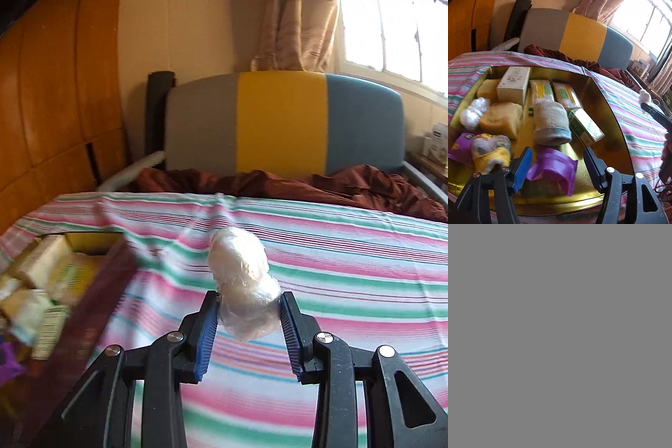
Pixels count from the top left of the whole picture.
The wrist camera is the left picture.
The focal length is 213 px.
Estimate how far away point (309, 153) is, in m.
0.785
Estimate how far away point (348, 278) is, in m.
0.230
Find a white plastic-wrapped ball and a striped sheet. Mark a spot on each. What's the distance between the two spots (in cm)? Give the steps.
White plastic-wrapped ball: pixel (243, 279), depth ~ 11.0 cm
Striped sheet: pixel (370, 276), depth ~ 23.1 cm
Gap across the image ~ 15.7 cm
Depth gap = 23.1 - 11.0 = 12.1 cm
Distance = sqrt(gap across the image**2 + depth gap**2) = sqrt(15.7**2 + 12.1**2) = 19.8 cm
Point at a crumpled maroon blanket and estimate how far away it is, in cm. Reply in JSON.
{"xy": [353, 186], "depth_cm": 46.4}
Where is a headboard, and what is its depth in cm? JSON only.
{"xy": [284, 121], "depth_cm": 75.0}
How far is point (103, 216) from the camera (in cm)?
36.5
